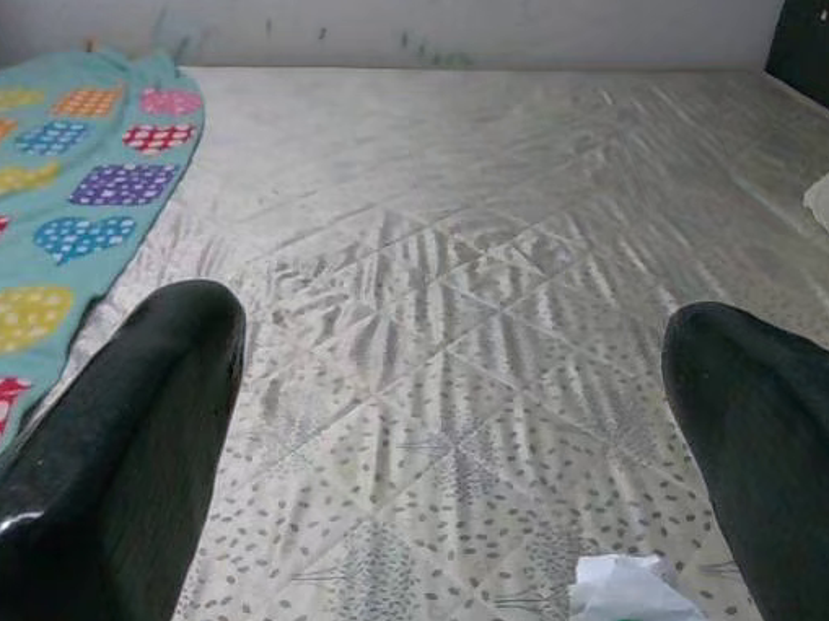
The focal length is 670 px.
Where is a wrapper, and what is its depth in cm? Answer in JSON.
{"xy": [631, 600], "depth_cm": 42.0}
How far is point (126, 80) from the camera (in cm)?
126.4
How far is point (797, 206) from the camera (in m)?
0.976
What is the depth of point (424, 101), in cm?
127.1
